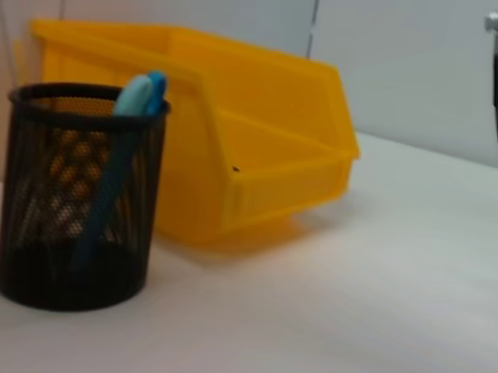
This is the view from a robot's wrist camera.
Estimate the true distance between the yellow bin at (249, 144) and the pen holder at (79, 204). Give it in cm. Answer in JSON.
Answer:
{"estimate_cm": 23.0}
